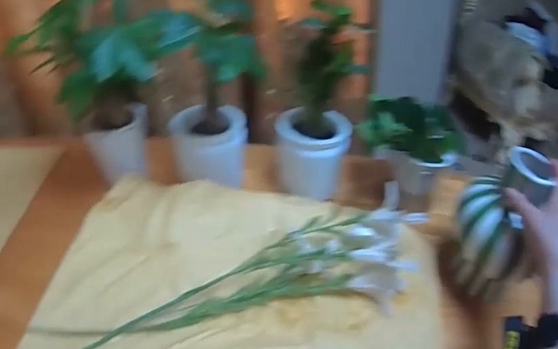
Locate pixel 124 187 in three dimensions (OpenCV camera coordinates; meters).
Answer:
(-0.228, 0.017, 0.589)

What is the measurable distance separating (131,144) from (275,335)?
0.357 metres

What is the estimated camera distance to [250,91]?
4.327 feet

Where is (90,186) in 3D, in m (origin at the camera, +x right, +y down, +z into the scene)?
(-0.330, 0.016, 0.682)

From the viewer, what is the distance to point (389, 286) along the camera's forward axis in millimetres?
490

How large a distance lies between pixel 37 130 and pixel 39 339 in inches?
30.61

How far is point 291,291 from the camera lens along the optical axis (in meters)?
0.504

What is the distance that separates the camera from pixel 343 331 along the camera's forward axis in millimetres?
477

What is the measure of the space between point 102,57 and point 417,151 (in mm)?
439

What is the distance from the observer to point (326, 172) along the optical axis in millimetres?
633

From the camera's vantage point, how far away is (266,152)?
27.10 inches

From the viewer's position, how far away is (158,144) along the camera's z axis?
0.672m

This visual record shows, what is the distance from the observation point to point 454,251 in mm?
604

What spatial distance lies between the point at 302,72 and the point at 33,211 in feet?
1.599

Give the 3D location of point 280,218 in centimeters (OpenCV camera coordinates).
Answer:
(0.2, 5.9, 56.4)

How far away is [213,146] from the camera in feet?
2.035
